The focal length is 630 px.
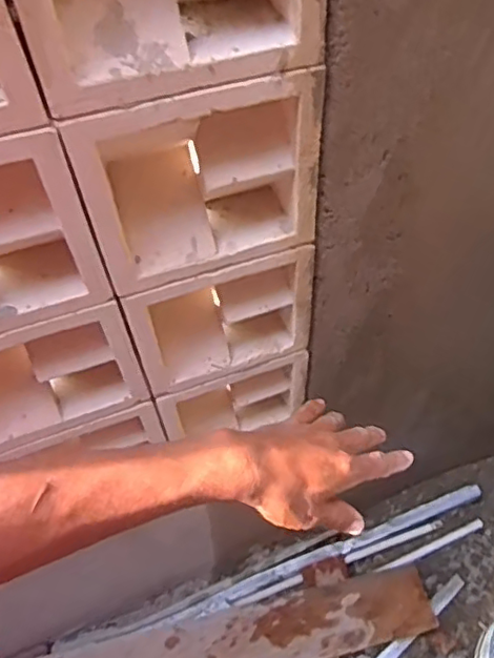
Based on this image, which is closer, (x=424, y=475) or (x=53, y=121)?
(x=53, y=121)

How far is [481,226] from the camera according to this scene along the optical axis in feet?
2.402

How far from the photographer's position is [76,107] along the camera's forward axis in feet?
1.423

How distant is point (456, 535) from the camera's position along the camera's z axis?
1327mm

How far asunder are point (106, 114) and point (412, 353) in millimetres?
607

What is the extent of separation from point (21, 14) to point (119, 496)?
0.958 feet

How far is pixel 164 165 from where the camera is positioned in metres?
0.562

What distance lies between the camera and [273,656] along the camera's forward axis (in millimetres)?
1205

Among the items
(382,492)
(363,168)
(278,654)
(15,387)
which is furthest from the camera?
(382,492)

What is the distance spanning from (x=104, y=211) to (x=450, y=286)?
474 millimetres

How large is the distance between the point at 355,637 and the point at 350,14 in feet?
3.695

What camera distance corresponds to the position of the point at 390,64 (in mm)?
485

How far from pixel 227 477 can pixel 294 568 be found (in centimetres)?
97.1

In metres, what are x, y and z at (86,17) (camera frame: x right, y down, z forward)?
(-0.103, -0.202, 0.414)

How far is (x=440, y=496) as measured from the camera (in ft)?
4.532

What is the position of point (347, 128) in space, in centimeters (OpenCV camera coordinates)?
(8.5, -16.9, 52.2)

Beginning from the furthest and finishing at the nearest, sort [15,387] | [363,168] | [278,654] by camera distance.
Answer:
[278,654]
[15,387]
[363,168]

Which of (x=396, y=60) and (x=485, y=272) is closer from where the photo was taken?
(x=396, y=60)

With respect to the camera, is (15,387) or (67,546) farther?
(15,387)

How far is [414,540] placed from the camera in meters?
1.337

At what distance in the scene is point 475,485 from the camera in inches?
54.01

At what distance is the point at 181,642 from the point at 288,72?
43.21 inches

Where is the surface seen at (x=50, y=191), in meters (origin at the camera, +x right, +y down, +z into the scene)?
(-0.144, -0.103, 0.483)
